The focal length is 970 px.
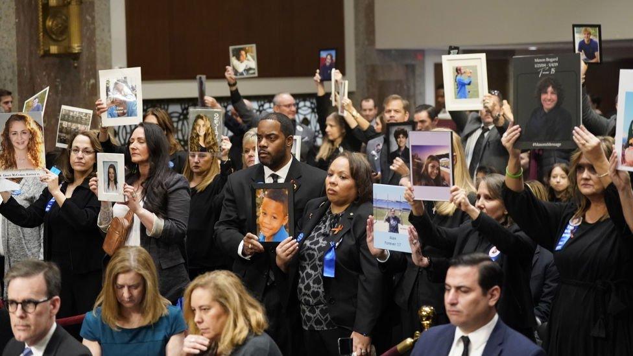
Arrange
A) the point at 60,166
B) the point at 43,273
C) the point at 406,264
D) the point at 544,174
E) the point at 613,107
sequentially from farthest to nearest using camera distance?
the point at 613,107, the point at 544,174, the point at 60,166, the point at 406,264, the point at 43,273

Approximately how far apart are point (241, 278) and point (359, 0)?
8.36m

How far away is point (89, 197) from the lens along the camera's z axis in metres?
6.38

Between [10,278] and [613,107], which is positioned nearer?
[10,278]

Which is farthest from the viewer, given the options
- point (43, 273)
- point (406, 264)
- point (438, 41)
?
point (438, 41)

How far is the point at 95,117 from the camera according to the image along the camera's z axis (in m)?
10.6

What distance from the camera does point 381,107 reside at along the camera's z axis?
13477 millimetres

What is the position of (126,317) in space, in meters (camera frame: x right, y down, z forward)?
(-0.96, 0.70, 4.92)

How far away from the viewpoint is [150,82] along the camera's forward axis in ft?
37.5

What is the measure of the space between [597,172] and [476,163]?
3.92 metres

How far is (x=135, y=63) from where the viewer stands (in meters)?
11.3

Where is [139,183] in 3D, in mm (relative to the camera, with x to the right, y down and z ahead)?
(-1117, 33, 6156)

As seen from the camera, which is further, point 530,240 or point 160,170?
point 160,170

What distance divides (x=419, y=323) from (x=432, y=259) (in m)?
0.42

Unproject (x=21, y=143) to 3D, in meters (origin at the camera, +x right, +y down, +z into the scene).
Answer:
(-1.93, -0.22, 6.37)

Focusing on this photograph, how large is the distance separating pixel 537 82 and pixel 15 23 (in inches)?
283

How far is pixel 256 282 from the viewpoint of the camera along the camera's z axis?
564 centimetres

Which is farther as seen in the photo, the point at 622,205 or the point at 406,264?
the point at 406,264

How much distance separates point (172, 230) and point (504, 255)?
202 cm

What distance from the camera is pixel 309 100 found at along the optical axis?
13.0 m

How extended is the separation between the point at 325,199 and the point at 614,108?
35.3 feet

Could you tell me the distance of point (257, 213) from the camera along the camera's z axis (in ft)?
18.0

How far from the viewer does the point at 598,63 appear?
717cm
